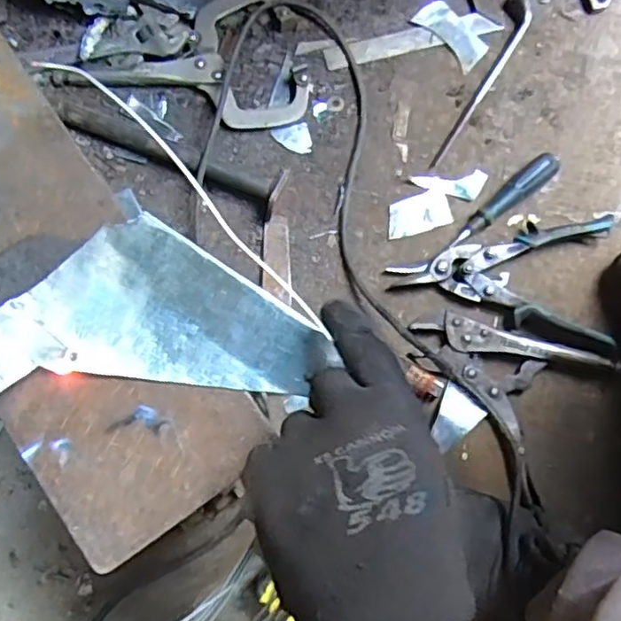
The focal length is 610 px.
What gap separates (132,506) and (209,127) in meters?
0.438

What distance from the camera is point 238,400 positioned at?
1.188ft

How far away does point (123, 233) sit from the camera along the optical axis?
1.211 feet

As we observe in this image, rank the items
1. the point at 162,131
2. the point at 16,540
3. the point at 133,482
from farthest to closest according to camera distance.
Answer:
1. the point at 162,131
2. the point at 16,540
3. the point at 133,482

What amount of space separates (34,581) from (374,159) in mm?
533

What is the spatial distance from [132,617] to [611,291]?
581mm

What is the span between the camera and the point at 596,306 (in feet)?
2.156

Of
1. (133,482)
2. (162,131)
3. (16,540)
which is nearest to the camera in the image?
(133,482)

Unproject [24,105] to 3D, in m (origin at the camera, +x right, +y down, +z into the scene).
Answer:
(-0.180, -0.129, 0.383)

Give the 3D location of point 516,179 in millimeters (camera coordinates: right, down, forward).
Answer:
(219, -140, 648)

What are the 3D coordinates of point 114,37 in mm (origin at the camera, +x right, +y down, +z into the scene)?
(-210, -293, 649)

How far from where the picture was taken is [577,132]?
0.683 metres

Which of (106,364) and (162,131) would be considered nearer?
(106,364)

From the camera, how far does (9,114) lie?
382 mm

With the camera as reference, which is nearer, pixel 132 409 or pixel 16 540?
pixel 132 409

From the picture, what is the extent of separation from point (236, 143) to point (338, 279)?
18.3 cm

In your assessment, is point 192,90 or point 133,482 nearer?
point 133,482

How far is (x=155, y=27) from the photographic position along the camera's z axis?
25.07 inches

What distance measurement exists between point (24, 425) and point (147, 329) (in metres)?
0.086

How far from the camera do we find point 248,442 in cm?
35.9

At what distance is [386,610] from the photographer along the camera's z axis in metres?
0.258

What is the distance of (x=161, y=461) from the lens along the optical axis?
0.354 metres

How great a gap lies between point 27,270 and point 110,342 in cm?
6.8
